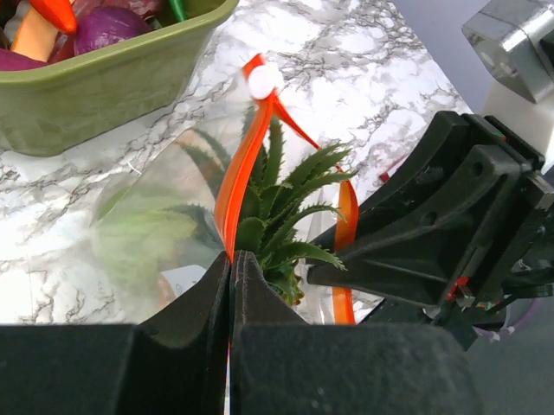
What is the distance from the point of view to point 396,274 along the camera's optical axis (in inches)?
9.06

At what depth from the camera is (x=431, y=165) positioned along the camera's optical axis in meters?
0.22

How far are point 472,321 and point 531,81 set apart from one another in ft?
1.49

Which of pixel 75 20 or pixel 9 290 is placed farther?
pixel 9 290

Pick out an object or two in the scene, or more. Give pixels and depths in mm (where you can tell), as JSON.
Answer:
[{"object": "zipper", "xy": [241, 173], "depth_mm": 156}, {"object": "small white slider", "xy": [260, 80]}]

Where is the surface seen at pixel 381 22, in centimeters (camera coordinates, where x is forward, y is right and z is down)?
(66.8, 18.1, -32.3)

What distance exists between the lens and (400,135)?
60.0 centimetres

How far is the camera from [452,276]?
21.3 centimetres

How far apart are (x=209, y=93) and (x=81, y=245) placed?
0.801 ft

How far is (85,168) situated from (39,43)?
126mm

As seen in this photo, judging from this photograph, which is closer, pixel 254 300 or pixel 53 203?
pixel 254 300

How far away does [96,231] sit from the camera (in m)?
0.37

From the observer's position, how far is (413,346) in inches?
1.30

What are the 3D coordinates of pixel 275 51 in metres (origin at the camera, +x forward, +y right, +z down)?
(0.549, -0.003, -0.228)

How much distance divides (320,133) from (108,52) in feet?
1.09

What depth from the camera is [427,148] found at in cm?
22.0

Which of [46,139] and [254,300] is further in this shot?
[46,139]

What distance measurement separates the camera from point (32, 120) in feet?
0.94
